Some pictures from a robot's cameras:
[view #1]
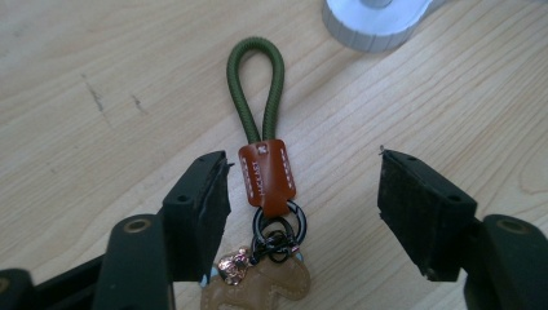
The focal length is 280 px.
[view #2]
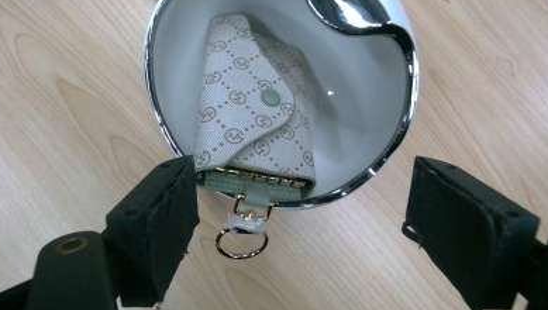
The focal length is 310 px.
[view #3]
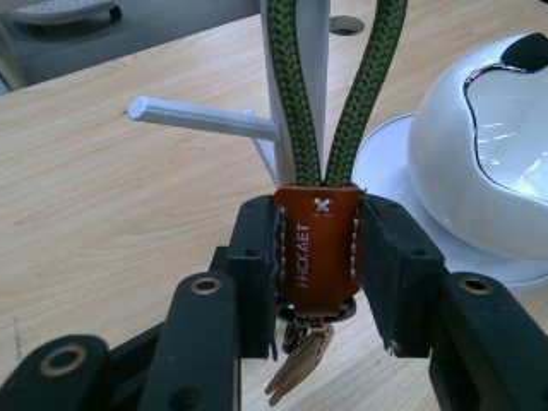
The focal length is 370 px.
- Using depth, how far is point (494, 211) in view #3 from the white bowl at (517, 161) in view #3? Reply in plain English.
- The estimated distance from the white bowl at (517, 161) in view #3 to point (494, 211) in view #3 is 9.8 cm.
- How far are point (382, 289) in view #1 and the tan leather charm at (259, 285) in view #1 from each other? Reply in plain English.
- Between point (382, 289) in view #1 and the tan leather charm at (259, 285) in view #1, the distance is 6.2 cm.
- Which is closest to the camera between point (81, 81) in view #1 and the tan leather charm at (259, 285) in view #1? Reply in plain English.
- Of point (81, 81) in view #1 and the tan leather charm at (259, 285) in view #1, the camera is closer to the tan leather charm at (259, 285) in view #1.
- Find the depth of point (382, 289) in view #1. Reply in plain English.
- From the lens, point (382, 289) in view #1 is about 14.0 cm away.
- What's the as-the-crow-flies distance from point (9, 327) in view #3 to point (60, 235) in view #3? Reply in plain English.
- As the crow flies, point (9, 327) in view #3 to point (60, 235) in view #3 is 6.8 cm.
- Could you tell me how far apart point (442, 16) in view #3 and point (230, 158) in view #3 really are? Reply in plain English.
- A straight line from point (442, 16) in view #3 to point (230, 158) in view #3 would be 34.2 cm long.
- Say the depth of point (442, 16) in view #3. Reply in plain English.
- Measured from the camera, point (442, 16) in view #3 is 45.2 cm away.
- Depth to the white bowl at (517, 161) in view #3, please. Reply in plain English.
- The white bowl at (517, 161) in view #3 appears at a camera distance of 25.6 cm.
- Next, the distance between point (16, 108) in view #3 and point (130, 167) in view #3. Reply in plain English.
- The real-world distance between point (16, 108) in view #3 and point (130, 167) in view #3 is approximately 15.8 cm.
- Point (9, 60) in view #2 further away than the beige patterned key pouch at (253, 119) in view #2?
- Yes.
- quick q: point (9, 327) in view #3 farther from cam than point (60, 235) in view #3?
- No.
